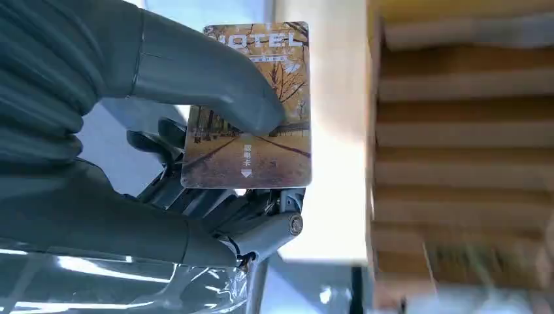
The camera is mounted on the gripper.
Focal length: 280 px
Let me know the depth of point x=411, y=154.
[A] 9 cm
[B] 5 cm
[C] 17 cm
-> [C] 17 cm
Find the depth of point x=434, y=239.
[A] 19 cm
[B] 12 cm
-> [A] 19 cm
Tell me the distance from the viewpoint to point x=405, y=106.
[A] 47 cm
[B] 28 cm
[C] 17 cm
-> [C] 17 cm
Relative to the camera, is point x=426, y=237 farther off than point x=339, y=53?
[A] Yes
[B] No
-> [B] No
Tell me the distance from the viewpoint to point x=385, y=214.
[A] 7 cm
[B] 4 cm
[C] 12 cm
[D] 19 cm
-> [D] 19 cm
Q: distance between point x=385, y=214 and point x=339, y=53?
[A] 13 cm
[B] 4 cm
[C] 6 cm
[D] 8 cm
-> [A] 13 cm
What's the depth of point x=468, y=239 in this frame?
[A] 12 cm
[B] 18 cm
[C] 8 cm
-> [B] 18 cm
